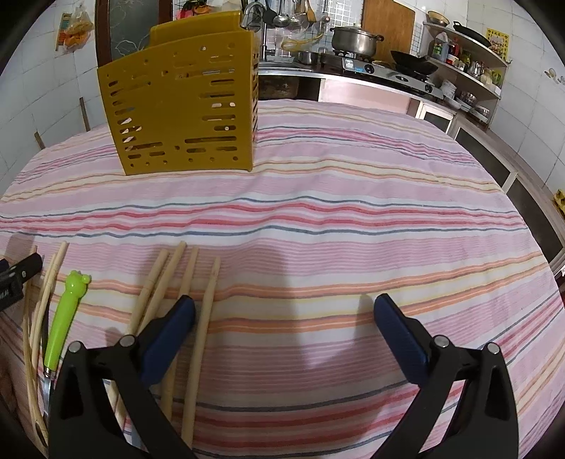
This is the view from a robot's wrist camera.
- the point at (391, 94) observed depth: 86.5 cm
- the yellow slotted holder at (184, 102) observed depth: 14.6 cm
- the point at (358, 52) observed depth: 77.4 cm
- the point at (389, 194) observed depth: 18.3 cm
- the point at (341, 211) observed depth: 16.3 cm
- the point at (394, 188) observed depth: 19.0 cm
